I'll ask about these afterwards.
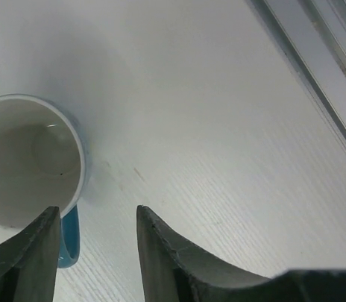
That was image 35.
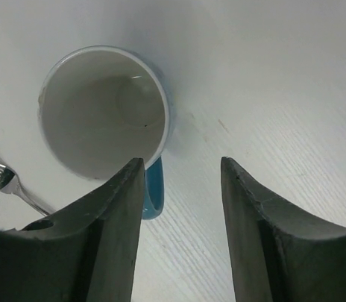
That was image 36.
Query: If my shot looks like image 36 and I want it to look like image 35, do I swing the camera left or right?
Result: Right
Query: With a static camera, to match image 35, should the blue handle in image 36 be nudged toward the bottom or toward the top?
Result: Toward the bottom
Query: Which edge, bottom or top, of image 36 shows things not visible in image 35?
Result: Bottom
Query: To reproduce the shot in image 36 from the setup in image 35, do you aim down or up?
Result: Down
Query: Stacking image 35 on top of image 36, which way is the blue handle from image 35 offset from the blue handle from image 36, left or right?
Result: Left
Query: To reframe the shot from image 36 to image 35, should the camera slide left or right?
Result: Right
